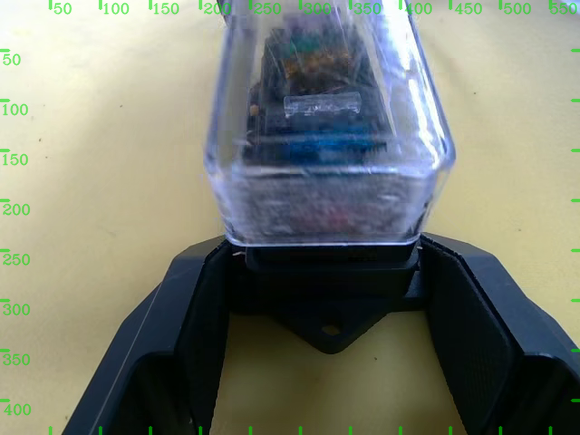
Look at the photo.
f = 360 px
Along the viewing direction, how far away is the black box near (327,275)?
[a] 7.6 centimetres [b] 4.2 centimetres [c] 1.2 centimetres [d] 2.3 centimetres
a
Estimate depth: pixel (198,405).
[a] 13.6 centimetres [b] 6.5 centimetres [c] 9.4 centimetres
b
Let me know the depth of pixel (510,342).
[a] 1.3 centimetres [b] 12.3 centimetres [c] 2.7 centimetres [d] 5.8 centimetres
d
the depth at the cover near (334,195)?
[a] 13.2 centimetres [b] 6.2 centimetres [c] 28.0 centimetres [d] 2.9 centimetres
b
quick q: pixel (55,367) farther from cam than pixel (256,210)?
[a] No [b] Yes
b
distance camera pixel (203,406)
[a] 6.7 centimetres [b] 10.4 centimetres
a
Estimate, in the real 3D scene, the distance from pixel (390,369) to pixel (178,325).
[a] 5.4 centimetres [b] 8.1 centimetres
a
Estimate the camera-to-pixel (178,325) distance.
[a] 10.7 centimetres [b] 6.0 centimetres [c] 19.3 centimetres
b
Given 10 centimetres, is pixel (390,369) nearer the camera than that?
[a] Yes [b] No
a
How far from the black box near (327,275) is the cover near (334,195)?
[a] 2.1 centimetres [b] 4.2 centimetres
a
